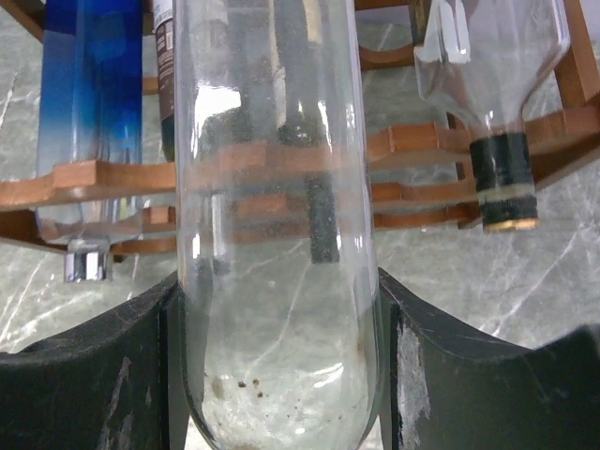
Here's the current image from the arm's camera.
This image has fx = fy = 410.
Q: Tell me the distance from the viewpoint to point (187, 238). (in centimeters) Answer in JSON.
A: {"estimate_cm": 11.3}
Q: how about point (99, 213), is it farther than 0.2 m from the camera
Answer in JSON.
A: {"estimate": true}
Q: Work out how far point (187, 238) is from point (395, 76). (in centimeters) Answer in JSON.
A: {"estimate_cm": 47.0}
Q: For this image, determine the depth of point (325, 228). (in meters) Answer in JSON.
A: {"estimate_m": 0.110}
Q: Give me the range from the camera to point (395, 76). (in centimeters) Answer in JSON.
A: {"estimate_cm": 51.4}
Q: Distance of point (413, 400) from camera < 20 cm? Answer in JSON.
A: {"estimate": true}
